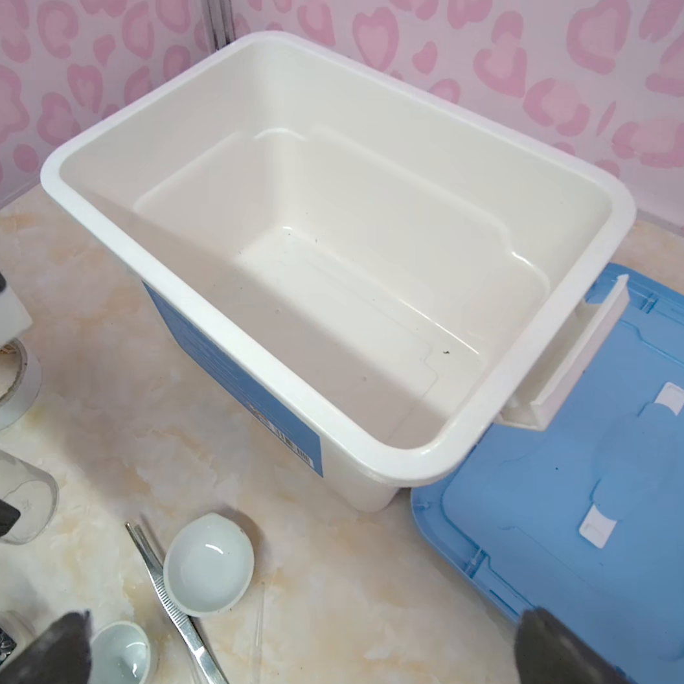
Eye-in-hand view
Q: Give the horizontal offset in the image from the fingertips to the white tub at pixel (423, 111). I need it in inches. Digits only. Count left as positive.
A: -3.6
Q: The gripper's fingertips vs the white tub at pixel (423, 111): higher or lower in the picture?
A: lower
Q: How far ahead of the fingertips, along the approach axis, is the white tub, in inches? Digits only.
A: 11.7
